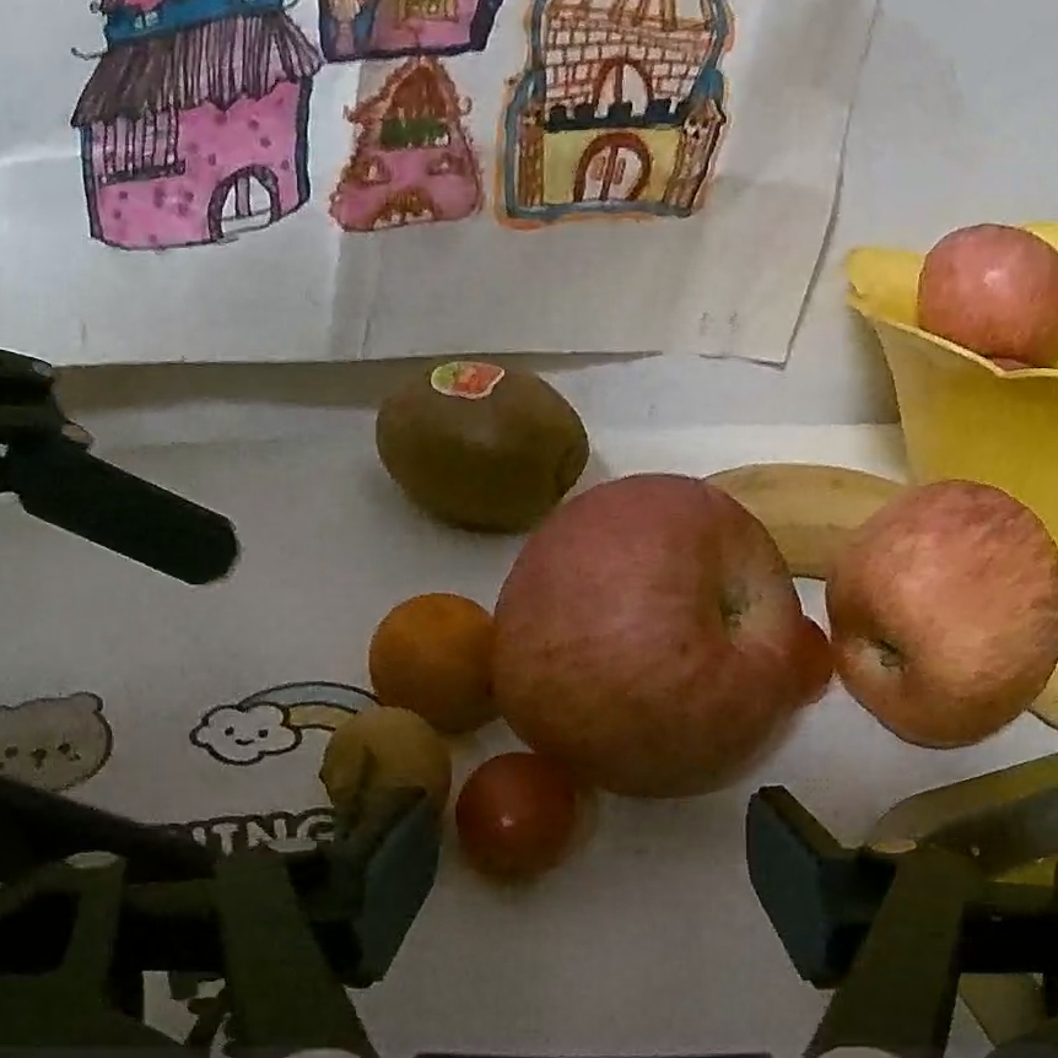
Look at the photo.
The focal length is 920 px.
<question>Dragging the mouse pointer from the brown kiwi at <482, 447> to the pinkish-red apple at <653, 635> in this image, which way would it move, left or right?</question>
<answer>right</answer>
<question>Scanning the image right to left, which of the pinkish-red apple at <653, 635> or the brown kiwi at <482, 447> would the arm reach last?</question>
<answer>the brown kiwi</answer>
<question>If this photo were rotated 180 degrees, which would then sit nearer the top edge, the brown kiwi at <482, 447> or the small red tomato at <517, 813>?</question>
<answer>the small red tomato</answer>
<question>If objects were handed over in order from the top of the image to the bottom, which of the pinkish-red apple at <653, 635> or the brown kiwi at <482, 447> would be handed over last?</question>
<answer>the pinkish-red apple</answer>
